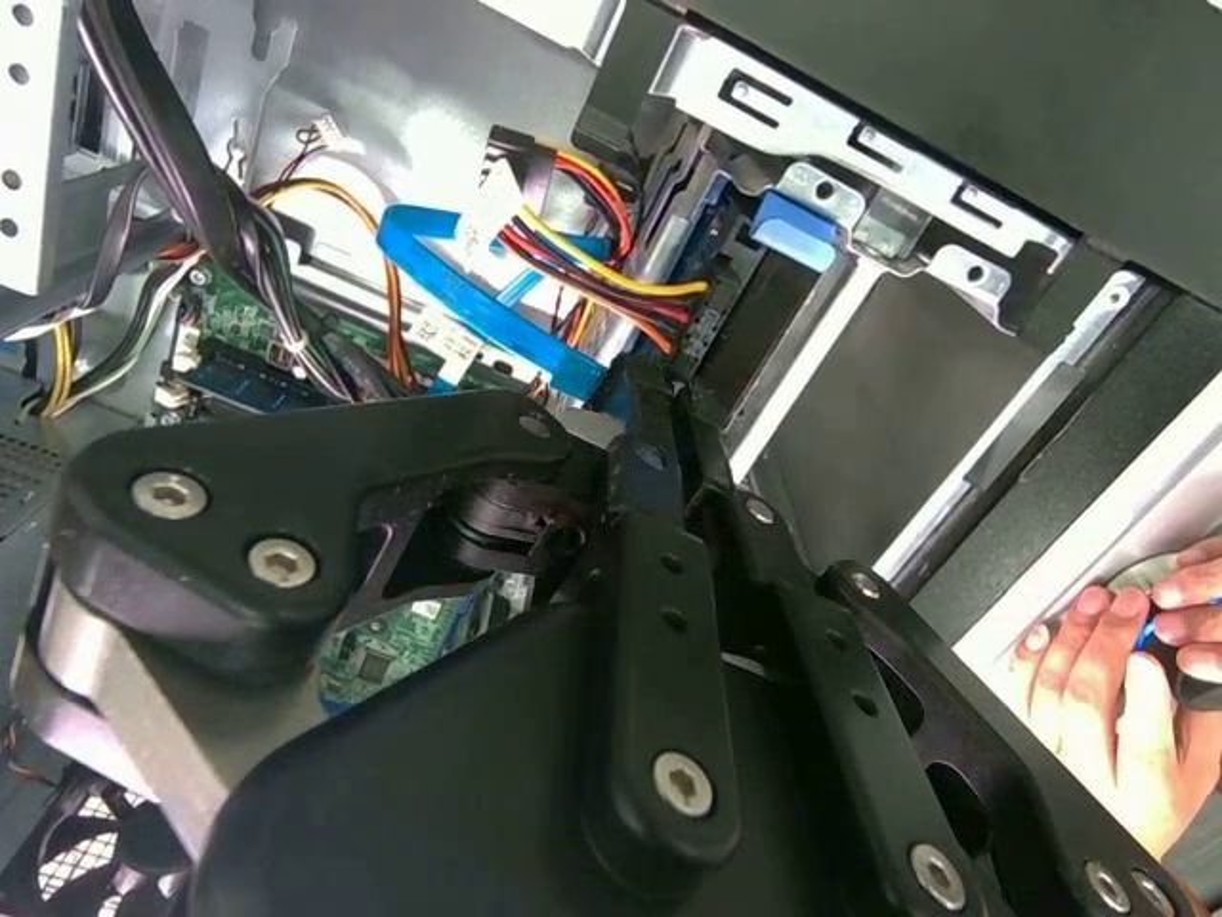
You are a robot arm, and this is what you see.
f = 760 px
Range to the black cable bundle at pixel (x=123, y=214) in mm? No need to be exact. approx. 215 mm
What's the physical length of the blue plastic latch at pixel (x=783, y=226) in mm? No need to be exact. approx. 16 mm
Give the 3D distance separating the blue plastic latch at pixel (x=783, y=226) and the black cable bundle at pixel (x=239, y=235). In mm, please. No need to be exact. approx. 159 mm
